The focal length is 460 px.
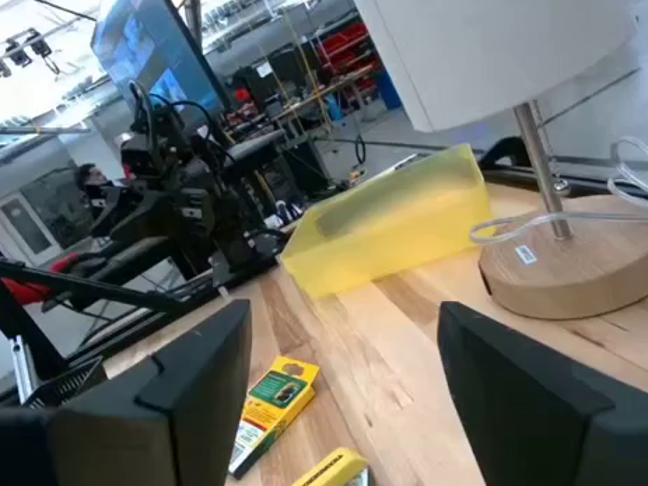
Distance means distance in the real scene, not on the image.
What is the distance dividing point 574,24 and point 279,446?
358 mm

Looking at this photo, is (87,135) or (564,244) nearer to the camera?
(564,244)

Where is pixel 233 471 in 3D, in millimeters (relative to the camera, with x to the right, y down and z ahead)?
(-73, 181, 356)

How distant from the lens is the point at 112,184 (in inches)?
22.65

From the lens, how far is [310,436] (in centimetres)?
36.4

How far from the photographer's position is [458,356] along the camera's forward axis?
9.4cm

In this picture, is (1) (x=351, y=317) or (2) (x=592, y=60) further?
(1) (x=351, y=317)

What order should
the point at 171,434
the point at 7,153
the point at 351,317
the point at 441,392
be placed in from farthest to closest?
the point at 7,153 → the point at 351,317 → the point at 441,392 → the point at 171,434

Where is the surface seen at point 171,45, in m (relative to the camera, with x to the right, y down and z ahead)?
(-0.386, -0.498, 1.120)

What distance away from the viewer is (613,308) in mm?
335

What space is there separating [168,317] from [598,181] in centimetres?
63.5

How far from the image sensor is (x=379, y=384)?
0.383 m

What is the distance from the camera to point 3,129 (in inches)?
163.66

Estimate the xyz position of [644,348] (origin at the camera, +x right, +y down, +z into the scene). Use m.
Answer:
(0.205, 0.067, 0.299)

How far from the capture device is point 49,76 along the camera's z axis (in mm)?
4211

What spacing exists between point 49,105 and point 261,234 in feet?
14.824

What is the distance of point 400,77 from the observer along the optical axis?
1.074ft

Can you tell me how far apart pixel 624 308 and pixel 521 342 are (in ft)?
1.026

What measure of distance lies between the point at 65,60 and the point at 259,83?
195.9 cm

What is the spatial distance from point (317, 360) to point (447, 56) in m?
0.303

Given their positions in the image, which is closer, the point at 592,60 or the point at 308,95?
the point at 592,60

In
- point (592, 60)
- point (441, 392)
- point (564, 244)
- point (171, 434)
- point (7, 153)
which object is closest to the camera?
point (171, 434)

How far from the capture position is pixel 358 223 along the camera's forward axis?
2.343ft
